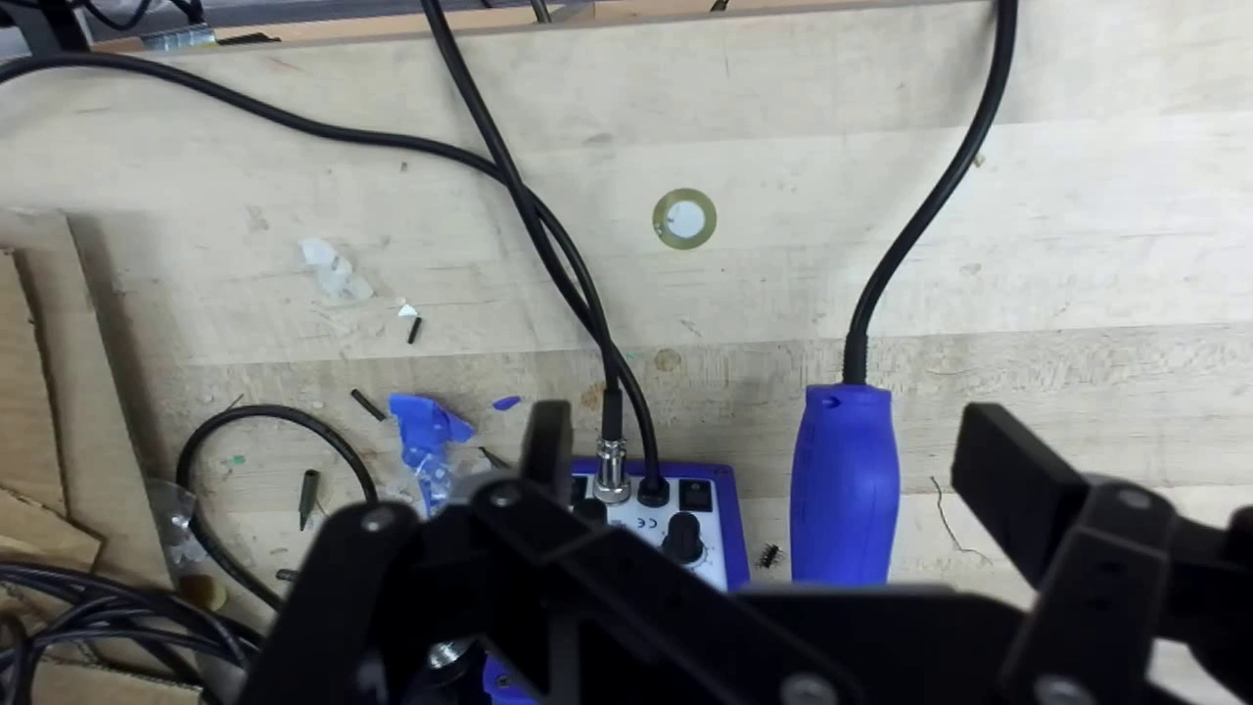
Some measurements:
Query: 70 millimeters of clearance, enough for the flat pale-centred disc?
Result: Yes.
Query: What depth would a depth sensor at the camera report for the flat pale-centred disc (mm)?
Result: 304
